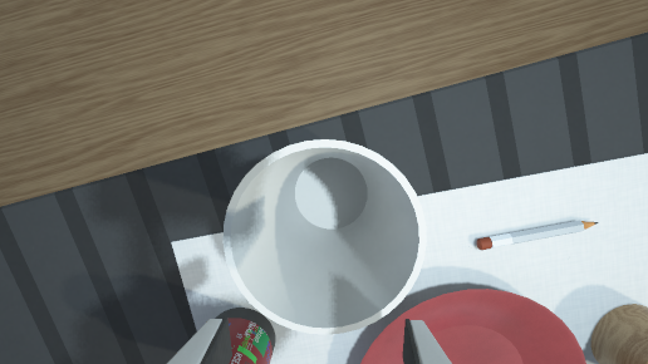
### What's the forward offset of the cup located at column 324, row 236 from the fingertips along the tool axis?
Roughly 118mm

